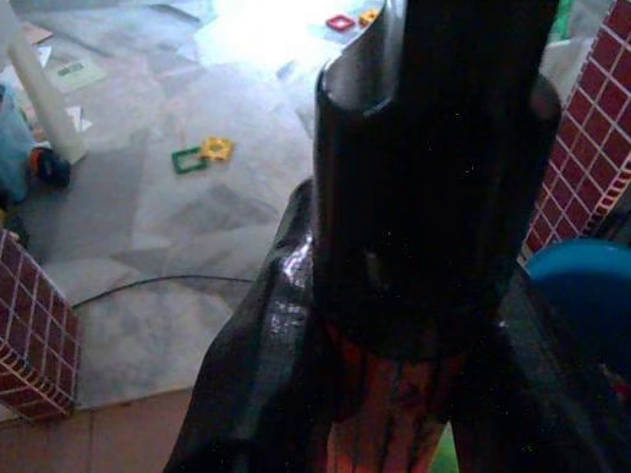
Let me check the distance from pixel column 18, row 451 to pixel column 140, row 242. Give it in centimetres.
Around 40.0 cm.
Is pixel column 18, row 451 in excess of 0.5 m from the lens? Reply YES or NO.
YES
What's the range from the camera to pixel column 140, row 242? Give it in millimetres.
1030 mm, roughly.
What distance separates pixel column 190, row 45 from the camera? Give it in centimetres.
Somewhere near 145.0 cm.
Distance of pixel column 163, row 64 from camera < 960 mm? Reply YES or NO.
NO
